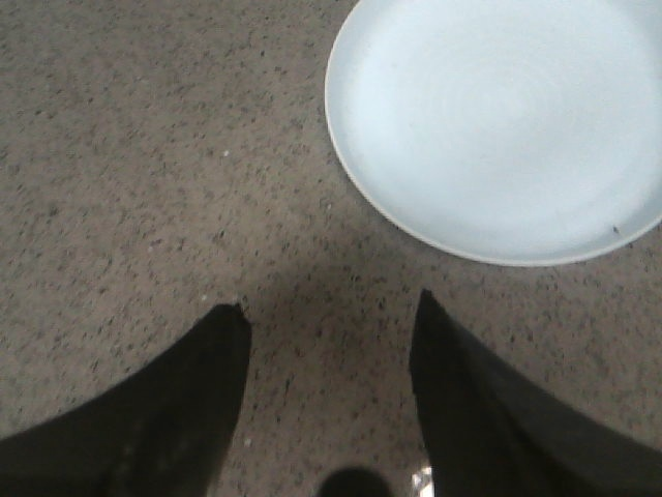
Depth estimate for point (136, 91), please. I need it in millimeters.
293 mm

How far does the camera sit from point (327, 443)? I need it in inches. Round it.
9 in

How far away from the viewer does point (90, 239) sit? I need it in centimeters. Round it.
27 cm

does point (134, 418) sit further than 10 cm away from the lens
no

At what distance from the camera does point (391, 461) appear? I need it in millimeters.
225 mm

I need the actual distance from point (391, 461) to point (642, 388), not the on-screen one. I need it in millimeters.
115 mm

